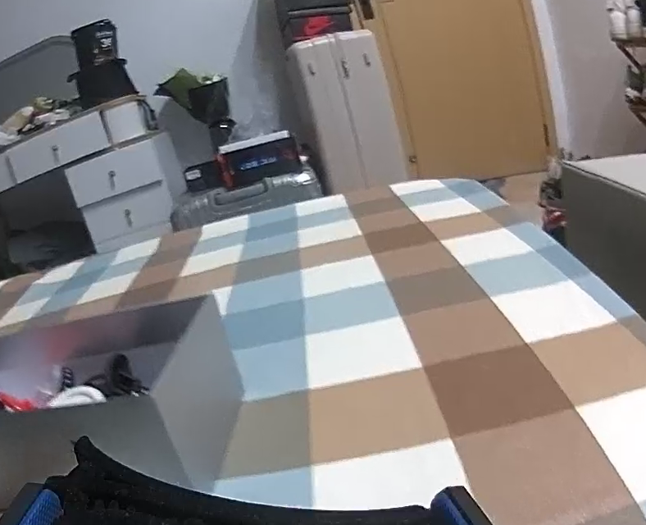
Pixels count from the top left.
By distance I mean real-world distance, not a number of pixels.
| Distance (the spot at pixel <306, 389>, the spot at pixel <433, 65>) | 217.6 cm |
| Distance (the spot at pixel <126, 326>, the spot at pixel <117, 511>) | 18.6 cm |
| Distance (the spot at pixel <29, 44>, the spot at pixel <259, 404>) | 229.2 cm |
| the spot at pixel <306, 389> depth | 27.2 cm |
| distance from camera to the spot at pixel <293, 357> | 30.8 cm |
